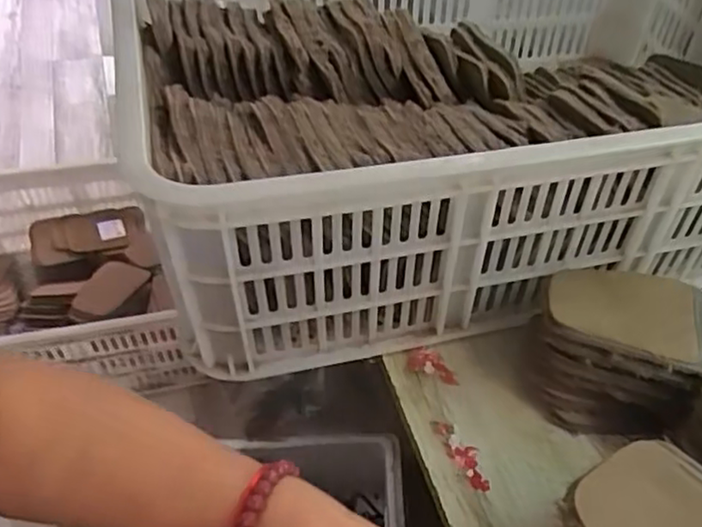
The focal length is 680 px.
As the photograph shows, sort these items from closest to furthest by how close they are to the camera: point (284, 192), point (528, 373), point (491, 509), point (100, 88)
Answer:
point (284, 192) < point (491, 509) < point (528, 373) < point (100, 88)

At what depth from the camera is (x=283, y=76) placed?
57.6 cm

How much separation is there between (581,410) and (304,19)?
0.397 m

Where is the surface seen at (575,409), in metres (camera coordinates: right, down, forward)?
(0.181, 0.117, 0.518)

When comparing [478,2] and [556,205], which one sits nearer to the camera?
[556,205]

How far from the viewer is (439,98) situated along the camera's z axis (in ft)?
1.912

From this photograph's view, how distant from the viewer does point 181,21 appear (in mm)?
588

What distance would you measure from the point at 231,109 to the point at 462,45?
0.237 m

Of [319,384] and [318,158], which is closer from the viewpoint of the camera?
[318,158]

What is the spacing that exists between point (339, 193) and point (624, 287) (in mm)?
246

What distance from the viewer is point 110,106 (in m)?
2.040

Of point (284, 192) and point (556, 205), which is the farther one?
point (556, 205)

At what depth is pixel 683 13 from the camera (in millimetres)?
800

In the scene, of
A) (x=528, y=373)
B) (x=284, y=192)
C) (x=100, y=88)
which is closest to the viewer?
(x=284, y=192)

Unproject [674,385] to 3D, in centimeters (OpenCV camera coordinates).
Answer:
(24.1, 9.1, 47.2)

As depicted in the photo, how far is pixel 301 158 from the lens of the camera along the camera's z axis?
48.0cm

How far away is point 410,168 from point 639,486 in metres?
0.242

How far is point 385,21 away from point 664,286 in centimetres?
34.2

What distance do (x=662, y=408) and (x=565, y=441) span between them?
7.9 cm

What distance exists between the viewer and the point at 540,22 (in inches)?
35.16

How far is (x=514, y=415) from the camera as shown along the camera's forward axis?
530 millimetres

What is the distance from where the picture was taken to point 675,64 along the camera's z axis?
0.753m

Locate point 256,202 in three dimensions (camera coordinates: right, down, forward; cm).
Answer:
(-5.4, -3.5, 42.0)
